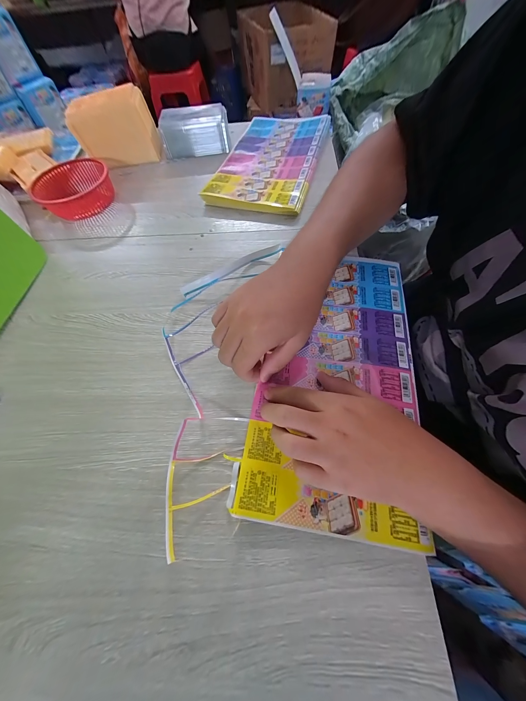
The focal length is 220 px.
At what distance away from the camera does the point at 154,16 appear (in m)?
1.570

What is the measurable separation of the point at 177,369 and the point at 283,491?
0.174 m

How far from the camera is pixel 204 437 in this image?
0.769 feet

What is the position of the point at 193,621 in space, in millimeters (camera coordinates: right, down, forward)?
(-55, 215, 176)

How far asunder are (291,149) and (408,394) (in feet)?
1.658

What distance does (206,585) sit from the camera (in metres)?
0.184

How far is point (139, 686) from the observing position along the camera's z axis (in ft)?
0.529

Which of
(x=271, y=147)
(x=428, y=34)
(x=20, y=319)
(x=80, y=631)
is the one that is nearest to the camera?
(x=80, y=631)

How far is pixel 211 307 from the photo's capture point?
302 millimetres

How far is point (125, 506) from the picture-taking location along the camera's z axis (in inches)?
8.31

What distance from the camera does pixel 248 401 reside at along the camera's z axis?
24.8 centimetres

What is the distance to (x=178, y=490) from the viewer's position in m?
0.214

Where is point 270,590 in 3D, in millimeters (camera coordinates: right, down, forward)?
(6, 196, 181)

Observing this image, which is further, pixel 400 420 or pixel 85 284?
pixel 85 284

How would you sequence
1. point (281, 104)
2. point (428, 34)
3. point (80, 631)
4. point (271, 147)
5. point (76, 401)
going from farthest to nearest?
point (281, 104), point (428, 34), point (271, 147), point (76, 401), point (80, 631)

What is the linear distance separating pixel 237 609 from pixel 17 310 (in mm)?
459

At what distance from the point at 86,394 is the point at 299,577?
286 millimetres

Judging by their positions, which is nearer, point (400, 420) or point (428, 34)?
point (400, 420)

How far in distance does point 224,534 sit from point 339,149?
0.799 meters

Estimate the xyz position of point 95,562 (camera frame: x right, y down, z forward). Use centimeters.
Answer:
(-14.7, 18.6, 19.4)

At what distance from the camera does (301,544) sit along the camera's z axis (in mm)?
193

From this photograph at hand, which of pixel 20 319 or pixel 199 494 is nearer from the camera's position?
pixel 199 494

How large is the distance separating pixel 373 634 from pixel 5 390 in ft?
1.461
